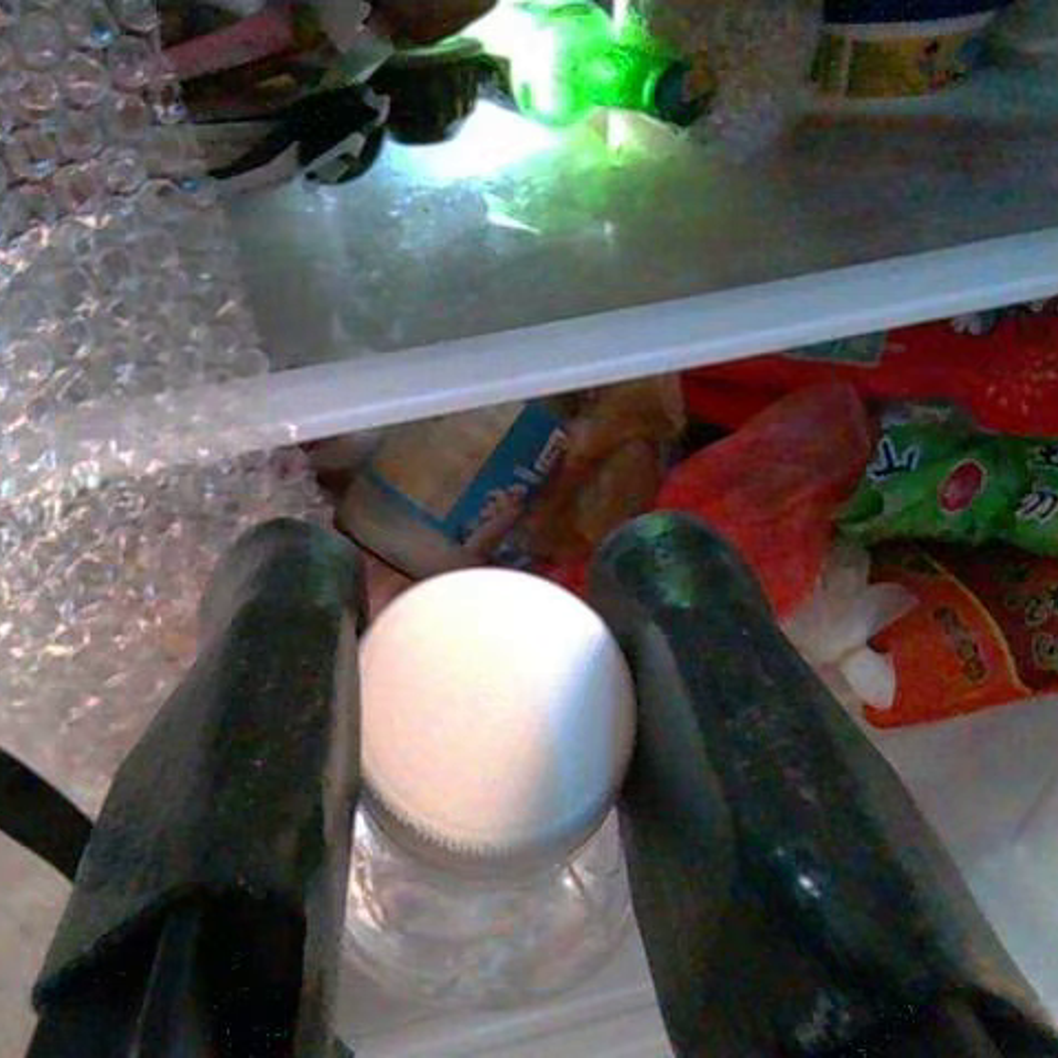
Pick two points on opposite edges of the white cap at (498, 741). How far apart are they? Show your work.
True size ~ 2.7 cm
Endpoints: (498, 569), (498, 862)
Size in the image = 862 - 569 = 293 px
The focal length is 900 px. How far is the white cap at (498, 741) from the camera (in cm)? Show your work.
Depth = focal length * true size / size in the image = 900 * 2.7 / 293 = 8.3 cm
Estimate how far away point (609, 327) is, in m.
0.284
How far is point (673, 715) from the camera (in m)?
0.071
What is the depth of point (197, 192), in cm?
19.4
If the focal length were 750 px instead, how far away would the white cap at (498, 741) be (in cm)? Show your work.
Depth = focal length * true size / size in the image = 750 * 2.7 / 293 = 6.9 cm
